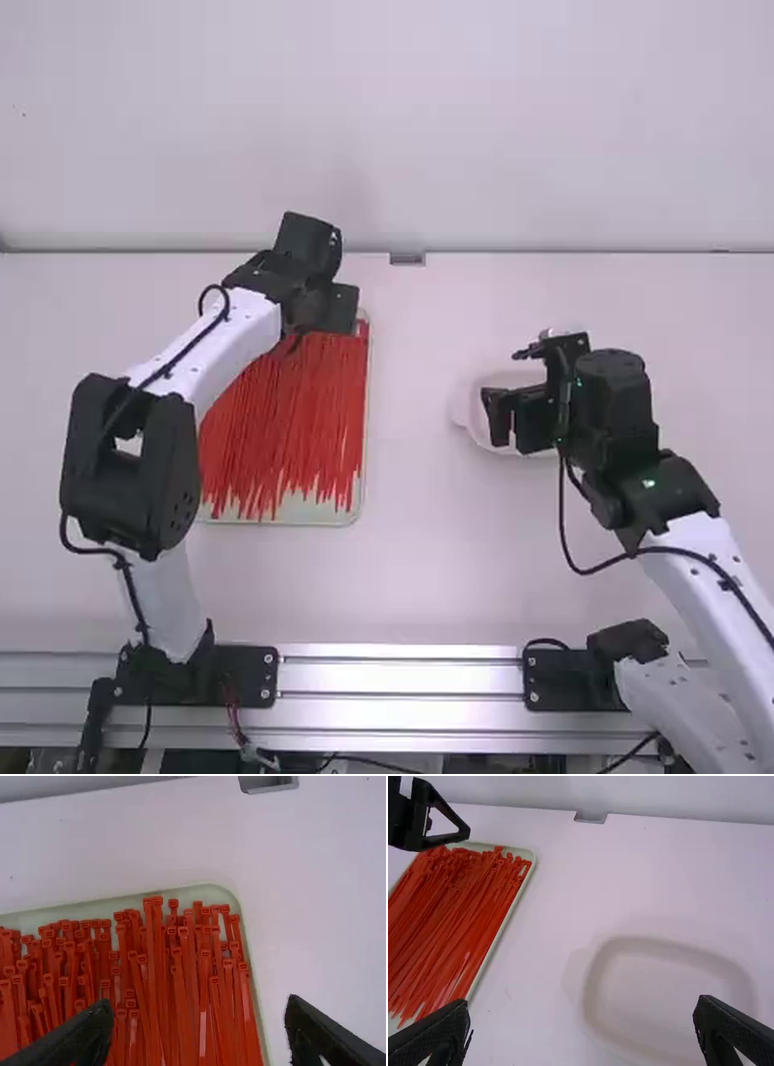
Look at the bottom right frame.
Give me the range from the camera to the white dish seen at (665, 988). 0.301 metres.
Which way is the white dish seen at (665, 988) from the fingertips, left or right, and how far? Right: 0.106 metres.
